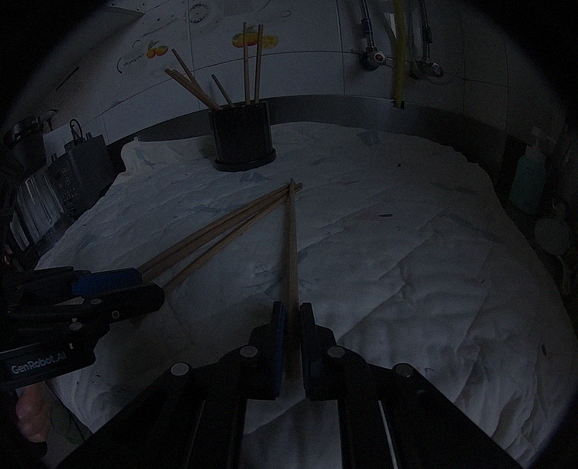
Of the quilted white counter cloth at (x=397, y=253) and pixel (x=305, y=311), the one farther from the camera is the quilted white counter cloth at (x=397, y=253).
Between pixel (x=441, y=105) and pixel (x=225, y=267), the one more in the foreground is pixel (x=225, y=267).
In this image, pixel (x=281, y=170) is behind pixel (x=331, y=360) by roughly 25.7 cm.
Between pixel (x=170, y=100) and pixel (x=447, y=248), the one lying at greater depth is pixel (x=170, y=100).
